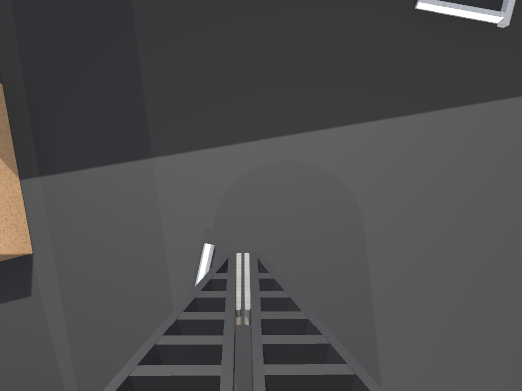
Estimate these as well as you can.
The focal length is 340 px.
What is the fingertip distance to the driver bit at (205, 261) (m)? Leave out the unit.
0.113

What advance is still needed to bring the fingertips level with the hex key at (473, 11) (m)? Leave out the unit.
0.164

left or right of the jaws: the hex key at (473, 11)
right

Estimate the left/right move needed to align the gripper with the surface at (299, 239). (Unit: m)
0.038 to the right

Fingertips to the surface at (512, 56), what's the distance (m)? Leave out the unit.
0.235

